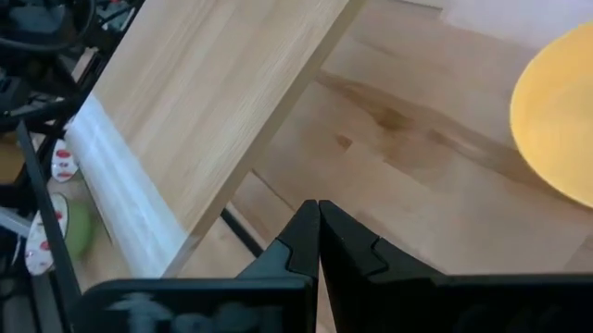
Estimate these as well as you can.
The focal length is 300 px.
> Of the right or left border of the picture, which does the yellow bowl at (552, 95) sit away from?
left
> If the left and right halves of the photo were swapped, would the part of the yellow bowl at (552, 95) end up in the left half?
yes
